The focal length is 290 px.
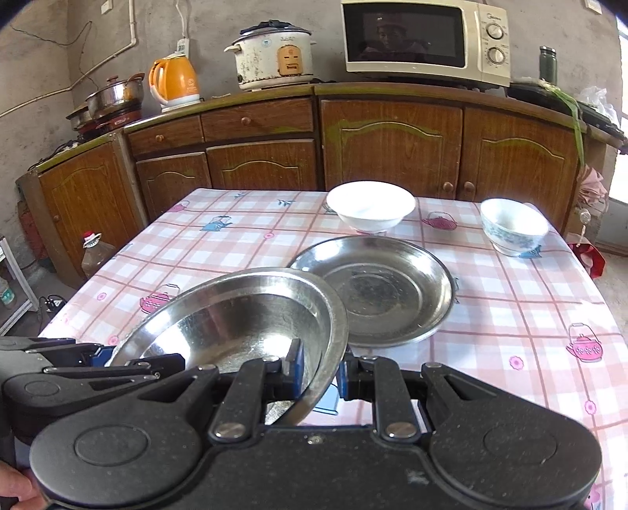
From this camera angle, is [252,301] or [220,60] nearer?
[252,301]

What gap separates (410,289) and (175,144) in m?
0.913

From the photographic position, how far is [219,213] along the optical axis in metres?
0.614

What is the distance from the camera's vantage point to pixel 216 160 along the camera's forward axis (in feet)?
2.841

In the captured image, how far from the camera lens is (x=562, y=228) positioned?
0.640 meters

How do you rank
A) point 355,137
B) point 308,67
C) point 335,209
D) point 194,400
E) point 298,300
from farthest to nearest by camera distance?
point 308,67
point 355,137
point 335,209
point 298,300
point 194,400

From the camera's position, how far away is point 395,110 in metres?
0.634

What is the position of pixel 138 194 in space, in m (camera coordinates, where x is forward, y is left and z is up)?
(1.032, 0.732, 0.340)

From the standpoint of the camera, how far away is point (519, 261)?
0.405 metres

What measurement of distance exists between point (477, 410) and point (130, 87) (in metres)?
1.471

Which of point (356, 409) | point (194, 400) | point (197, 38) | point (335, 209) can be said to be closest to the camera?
point (194, 400)

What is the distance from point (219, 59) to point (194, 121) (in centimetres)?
59.1

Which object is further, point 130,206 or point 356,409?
point 130,206

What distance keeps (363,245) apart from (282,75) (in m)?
0.719

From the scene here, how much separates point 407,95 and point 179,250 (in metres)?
0.626

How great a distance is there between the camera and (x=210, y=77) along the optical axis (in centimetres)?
112.2

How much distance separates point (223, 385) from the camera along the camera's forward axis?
0.275ft

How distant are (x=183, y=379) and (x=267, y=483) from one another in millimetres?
48

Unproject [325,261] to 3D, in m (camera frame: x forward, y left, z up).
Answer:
(0.417, -0.017, 0.020)

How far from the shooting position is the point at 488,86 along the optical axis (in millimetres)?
586

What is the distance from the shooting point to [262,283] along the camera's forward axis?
19.0cm

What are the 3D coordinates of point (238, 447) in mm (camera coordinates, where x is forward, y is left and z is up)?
(52, 16, -35)

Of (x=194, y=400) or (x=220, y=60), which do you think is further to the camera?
(x=220, y=60)
